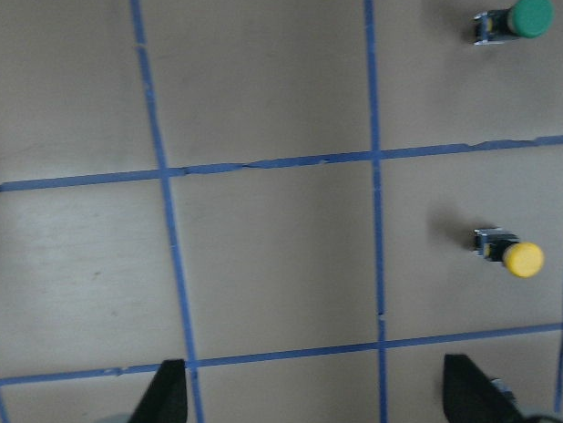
Is the separation between point (506, 406) and the camera under 20 cm? (Y/N)
Y
Estimate how far point (477, 25) lies from point (379, 205) in the physical scene. Report lengths in centimetres.
21.9
I'd like the distance from the camera to point (379, 205). Report lengths in centimetres.
49.2
I want to know how far point (384, 40) is from the camera. Report lengths in centimetres.
44.9
Which is farther from the spot the photo was taken from, point (504, 298) or point (477, 25)?
point (504, 298)
